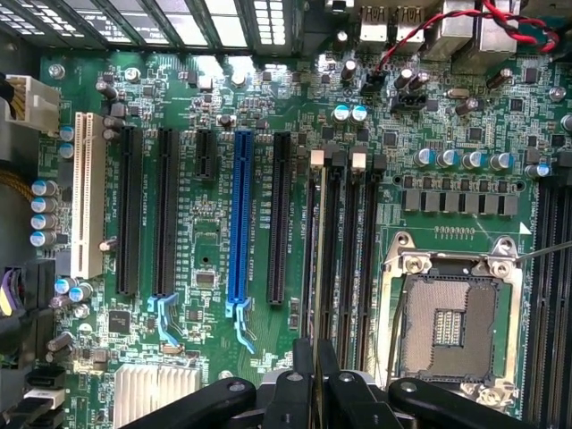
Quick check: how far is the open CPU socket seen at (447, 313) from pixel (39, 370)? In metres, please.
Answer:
0.228 m
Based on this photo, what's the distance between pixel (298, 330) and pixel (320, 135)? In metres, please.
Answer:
0.108 m
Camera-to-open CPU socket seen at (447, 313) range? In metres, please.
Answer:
0.191 m
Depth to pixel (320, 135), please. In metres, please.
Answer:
0.191 m
